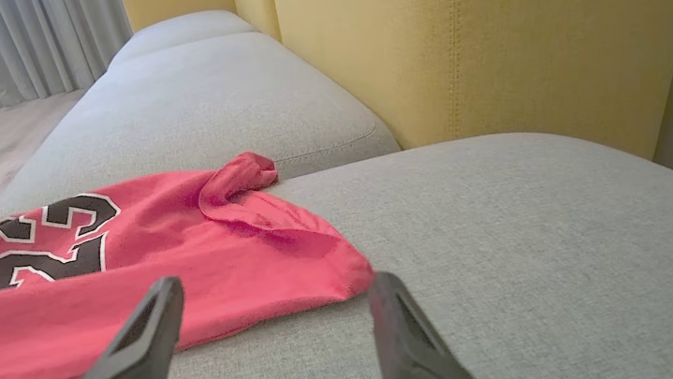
The spot at pixel (612, 134) is more remote from the camera than the grey sofa seat seen at (607, 327) by 0.396 m.
Of the spot at pixel (36, 310) and the spot at pixel (504, 138), the camera is closer to the spot at pixel (36, 310).
Between the spot at pixel (583, 27) and the spot at pixel (226, 46), the more distant from the lens is the spot at pixel (226, 46).
In this image, the depth of the spot at pixel (178, 32) is roughly 1.761 m.
